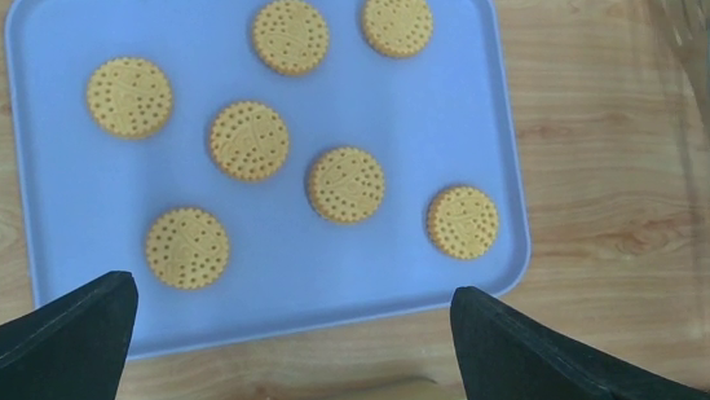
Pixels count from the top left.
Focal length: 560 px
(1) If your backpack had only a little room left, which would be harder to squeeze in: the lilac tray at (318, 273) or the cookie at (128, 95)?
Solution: the lilac tray
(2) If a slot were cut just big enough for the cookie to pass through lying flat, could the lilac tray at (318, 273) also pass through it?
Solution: no
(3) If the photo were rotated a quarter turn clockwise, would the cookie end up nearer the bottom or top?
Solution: top
